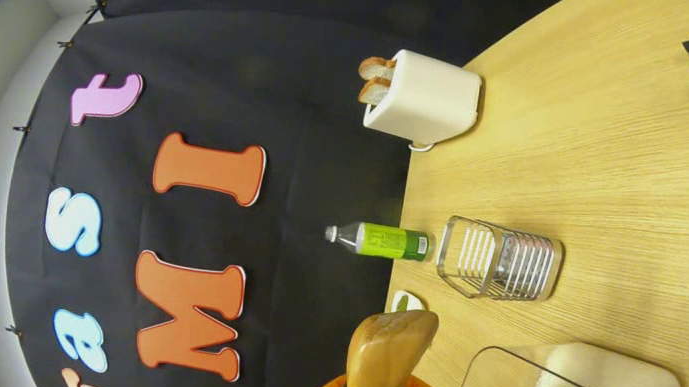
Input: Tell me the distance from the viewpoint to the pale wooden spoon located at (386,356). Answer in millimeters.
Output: The depth is 95 mm.
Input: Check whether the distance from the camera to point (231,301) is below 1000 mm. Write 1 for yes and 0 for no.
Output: 1
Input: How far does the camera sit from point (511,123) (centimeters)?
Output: 42.7 cm from the camera.
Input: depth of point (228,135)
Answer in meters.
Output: About 0.772 m from the camera.
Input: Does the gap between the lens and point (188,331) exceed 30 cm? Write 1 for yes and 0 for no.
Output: 1
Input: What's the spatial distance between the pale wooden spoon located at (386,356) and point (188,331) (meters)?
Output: About 0.809 m, straight-line.
